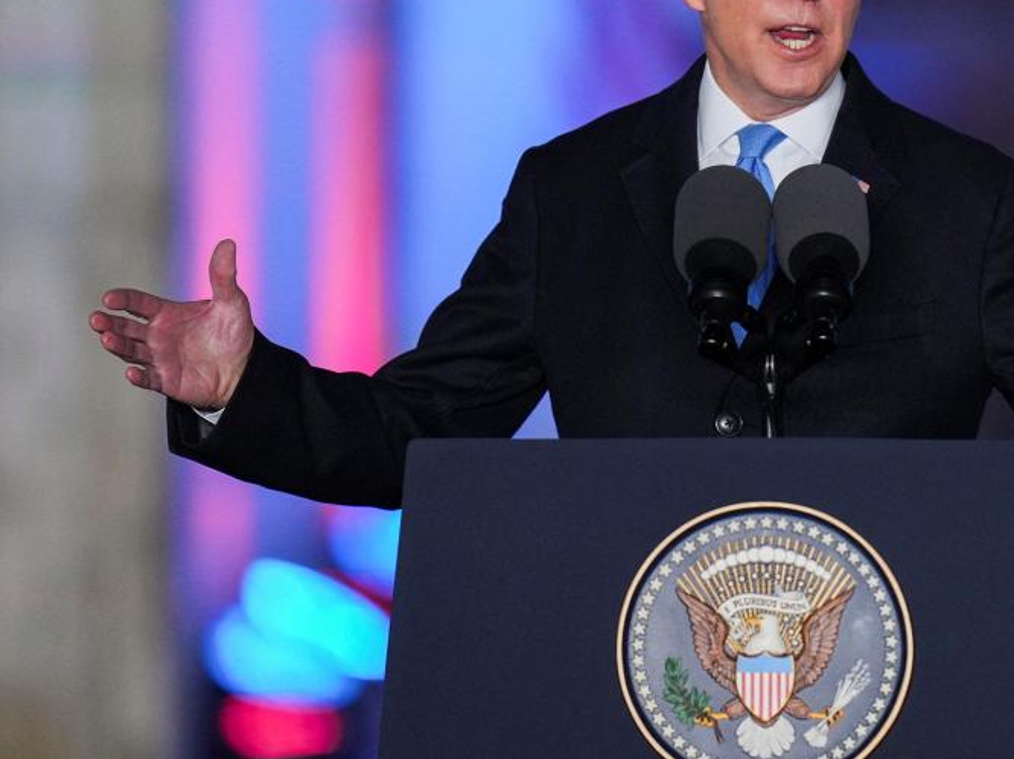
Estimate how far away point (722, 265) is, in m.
12.703
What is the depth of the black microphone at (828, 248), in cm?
1270.9
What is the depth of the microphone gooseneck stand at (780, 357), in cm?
1271.1
